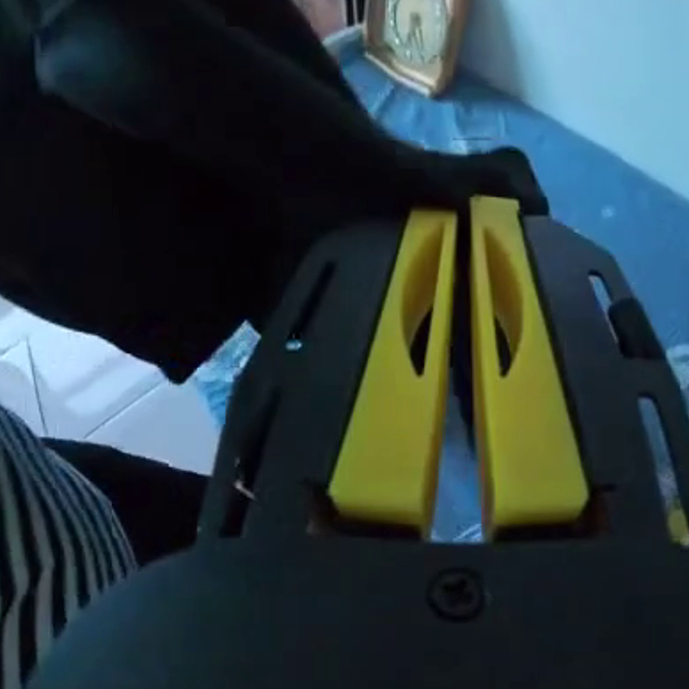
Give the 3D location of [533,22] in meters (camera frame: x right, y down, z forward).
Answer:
(0.374, -0.657, 0.829)

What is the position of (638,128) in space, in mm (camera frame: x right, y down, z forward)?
(558, -396, 777)

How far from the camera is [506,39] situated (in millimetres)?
935

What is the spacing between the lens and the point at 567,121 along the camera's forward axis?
943 millimetres

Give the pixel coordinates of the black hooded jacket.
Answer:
[135, 89]

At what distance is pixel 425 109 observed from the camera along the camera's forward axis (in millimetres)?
1112

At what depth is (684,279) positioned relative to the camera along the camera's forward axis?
0.699 meters

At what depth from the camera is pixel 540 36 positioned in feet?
2.746

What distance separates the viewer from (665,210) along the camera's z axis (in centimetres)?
76.7

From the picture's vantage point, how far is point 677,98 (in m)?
0.649

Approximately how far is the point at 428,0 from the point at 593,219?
26.49 inches

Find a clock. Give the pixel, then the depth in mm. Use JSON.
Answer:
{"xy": [414, 18], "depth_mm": 1055}

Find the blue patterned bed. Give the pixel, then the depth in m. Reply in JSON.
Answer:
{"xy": [666, 269], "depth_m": 0.717}

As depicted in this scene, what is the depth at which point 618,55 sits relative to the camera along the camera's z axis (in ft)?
2.299

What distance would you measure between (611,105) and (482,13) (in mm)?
399
